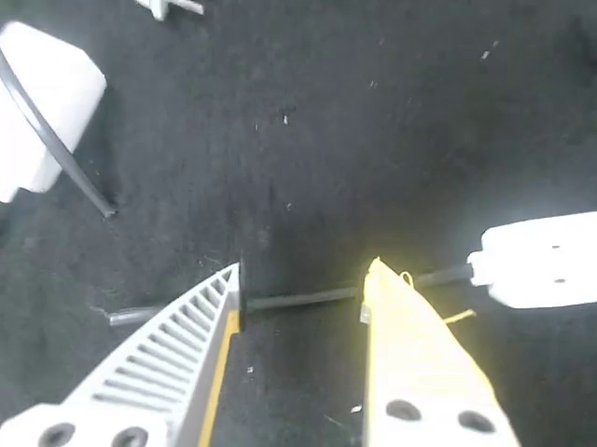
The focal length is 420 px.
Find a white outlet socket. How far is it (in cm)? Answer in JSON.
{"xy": [541, 262], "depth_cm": 14.8}
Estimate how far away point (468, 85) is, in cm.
17.3
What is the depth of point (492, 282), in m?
0.159
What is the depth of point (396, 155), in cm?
16.7
